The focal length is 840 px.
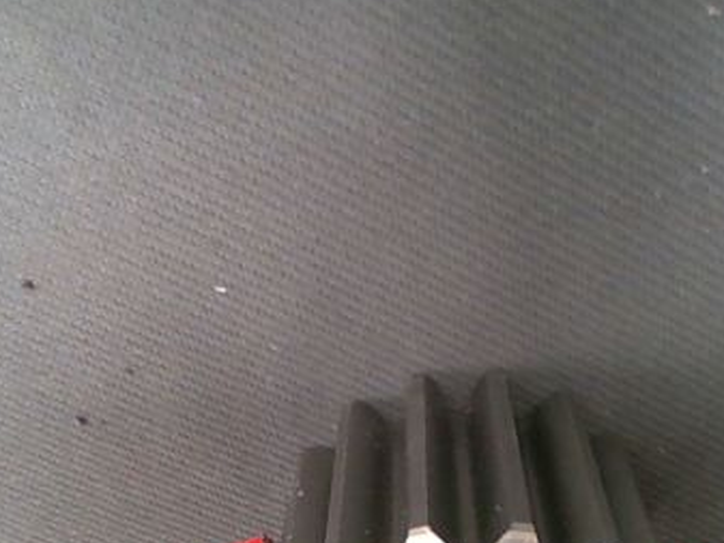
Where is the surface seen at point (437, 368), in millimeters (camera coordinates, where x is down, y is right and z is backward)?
(10, 8, -88)

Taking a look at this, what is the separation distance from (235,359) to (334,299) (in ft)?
0.043

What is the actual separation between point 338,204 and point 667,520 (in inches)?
2.16

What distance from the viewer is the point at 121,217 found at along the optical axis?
83mm

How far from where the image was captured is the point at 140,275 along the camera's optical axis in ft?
0.279

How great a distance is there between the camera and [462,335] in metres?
0.087

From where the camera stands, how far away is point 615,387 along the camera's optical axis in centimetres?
8.8

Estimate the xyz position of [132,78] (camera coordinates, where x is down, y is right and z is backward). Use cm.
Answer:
(-1.7, -2.0, -7.7)

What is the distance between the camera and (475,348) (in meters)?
0.087

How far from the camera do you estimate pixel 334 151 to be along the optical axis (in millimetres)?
79

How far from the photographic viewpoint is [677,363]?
3.42 inches

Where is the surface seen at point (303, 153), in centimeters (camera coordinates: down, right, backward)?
(-1.1, -0.5, -7.9)

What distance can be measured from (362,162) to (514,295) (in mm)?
20

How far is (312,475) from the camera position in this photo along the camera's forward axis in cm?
8.9

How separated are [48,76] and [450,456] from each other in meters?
0.051

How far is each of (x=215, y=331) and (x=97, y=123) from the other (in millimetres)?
23

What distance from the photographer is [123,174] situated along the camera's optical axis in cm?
8.1
